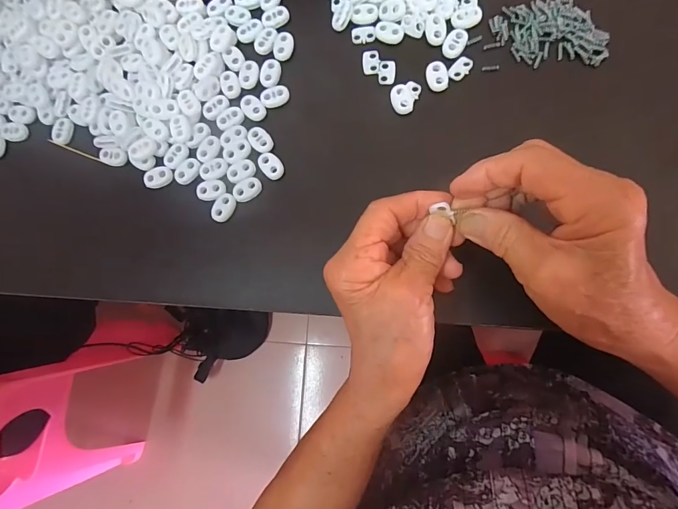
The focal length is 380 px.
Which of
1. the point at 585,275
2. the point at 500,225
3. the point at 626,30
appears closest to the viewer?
the point at 585,275

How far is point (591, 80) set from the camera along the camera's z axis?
0.899 ft

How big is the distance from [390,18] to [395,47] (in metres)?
0.020

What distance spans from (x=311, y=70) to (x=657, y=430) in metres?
0.488

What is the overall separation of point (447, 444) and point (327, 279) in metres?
0.188

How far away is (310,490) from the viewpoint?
256 mm

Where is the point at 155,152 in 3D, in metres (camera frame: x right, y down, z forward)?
(-0.145, -0.080, 0.309)

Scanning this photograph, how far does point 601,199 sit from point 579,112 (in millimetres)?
150

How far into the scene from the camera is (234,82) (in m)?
0.309

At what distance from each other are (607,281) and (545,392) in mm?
207

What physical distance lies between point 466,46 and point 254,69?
16.4cm

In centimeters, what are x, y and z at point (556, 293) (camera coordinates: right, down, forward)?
(10.3, 1.8, 17.8)

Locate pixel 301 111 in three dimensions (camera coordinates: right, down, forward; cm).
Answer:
(-2.9, -11.2, 30.4)

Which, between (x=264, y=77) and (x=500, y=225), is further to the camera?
(x=264, y=77)

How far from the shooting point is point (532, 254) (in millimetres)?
185

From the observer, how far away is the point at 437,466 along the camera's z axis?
0.290 metres

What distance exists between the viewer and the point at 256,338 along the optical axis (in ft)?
3.450

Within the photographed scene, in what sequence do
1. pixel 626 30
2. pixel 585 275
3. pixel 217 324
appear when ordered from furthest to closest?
pixel 217 324
pixel 626 30
pixel 585 275

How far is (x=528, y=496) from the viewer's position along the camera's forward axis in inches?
9.19

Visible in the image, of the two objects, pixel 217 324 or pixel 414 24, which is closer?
pixel 414 24

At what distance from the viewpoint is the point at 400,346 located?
201 mm

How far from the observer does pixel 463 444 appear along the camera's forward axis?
0.966 feet

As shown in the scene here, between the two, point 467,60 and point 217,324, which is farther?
point 217,324
